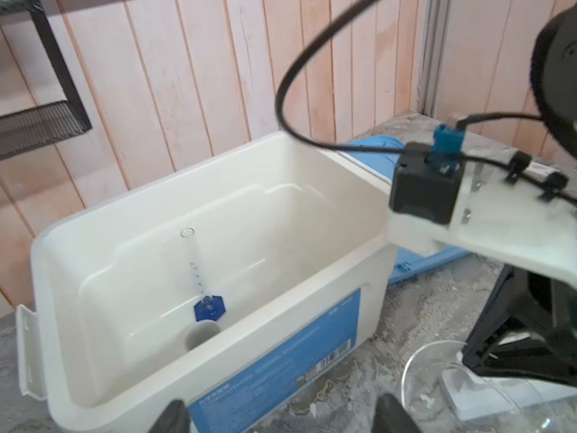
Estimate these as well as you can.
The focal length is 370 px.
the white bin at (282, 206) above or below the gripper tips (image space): above
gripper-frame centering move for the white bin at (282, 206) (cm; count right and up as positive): [0.8, -15.3]
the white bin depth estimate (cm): 53.0
